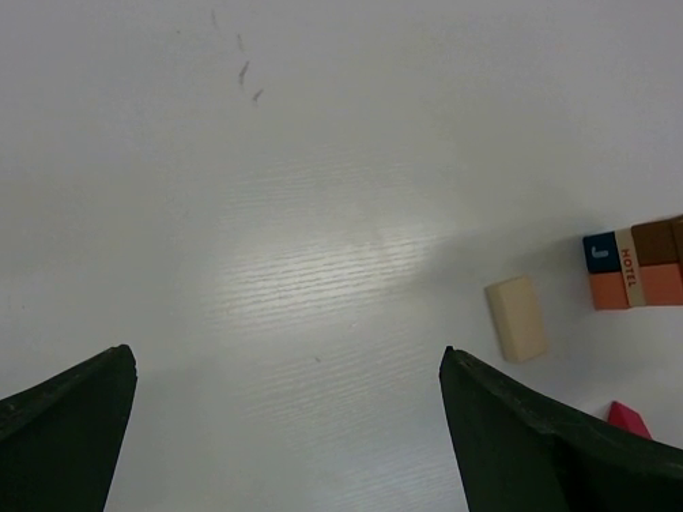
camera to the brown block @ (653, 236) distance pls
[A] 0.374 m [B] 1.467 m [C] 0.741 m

A

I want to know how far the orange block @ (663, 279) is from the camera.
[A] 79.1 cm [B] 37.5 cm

B

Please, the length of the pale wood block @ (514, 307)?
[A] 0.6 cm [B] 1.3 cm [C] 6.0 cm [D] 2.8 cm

C

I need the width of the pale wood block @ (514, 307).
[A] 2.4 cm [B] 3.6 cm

B

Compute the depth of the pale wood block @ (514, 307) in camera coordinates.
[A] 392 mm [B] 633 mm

A

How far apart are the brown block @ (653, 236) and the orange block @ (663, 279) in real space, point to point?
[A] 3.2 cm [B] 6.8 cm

A

